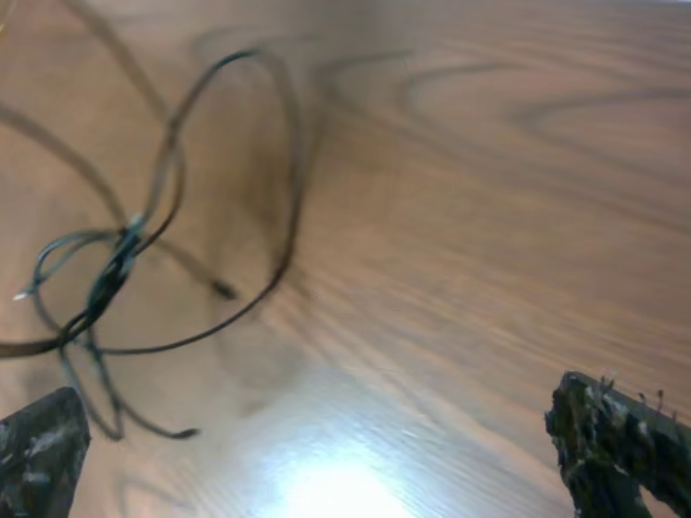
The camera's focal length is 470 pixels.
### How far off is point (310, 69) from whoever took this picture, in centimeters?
47.1

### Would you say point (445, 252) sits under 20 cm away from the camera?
Nope.

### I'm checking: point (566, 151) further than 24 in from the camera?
Nope.

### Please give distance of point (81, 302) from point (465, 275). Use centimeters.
45.1

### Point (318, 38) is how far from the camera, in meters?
0.474

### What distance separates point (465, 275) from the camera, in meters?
0.367

